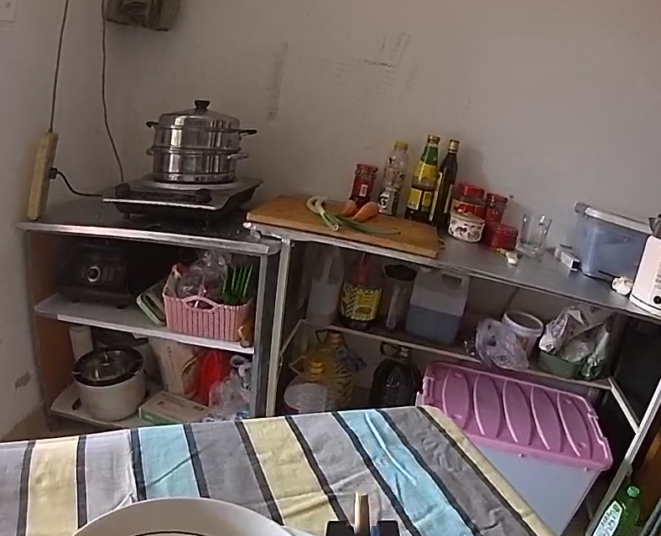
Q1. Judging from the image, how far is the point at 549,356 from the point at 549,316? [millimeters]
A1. 142 mm

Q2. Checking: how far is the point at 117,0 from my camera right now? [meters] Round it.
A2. 1.36 m

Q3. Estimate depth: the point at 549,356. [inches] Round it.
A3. 56 in

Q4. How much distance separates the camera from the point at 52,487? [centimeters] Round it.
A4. 35 cm

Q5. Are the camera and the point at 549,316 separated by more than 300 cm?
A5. no

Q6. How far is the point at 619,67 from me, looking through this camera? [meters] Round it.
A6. 1.33 m

